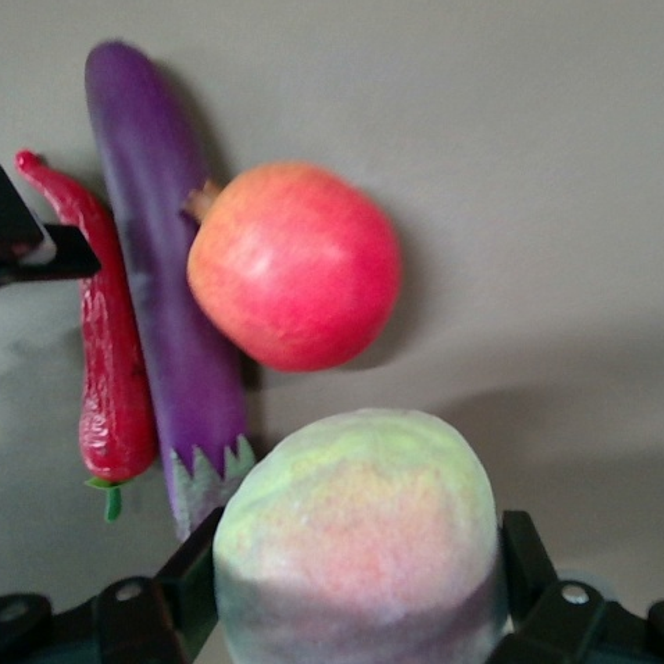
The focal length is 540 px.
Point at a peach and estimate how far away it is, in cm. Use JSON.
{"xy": [356, 546], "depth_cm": 11.2}
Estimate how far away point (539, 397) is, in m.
0.238
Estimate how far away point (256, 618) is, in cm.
11.2
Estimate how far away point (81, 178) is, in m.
0.258
